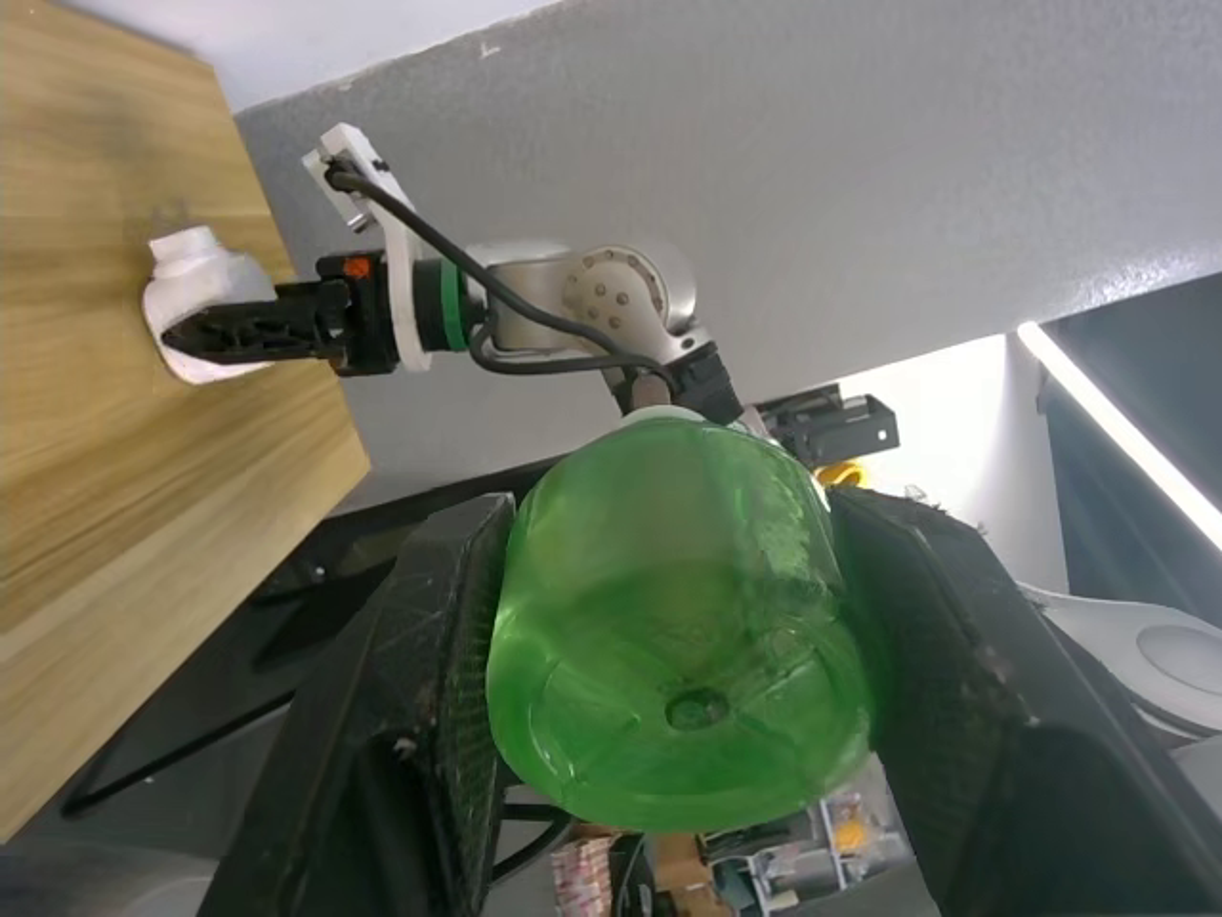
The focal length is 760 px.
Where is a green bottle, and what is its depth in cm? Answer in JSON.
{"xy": [678, 612], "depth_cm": 7.8}
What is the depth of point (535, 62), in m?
0.64
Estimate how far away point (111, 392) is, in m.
0.32
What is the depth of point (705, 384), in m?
0.36
